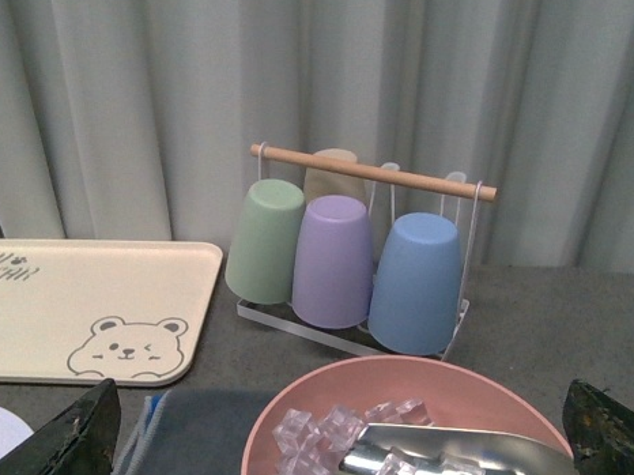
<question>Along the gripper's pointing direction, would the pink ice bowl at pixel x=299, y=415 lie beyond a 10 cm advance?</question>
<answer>yes</answer>
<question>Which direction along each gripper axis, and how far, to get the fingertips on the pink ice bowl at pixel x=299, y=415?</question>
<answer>right 0.1 cm, down 19.7 cm, forward 19.2 cm</answer>
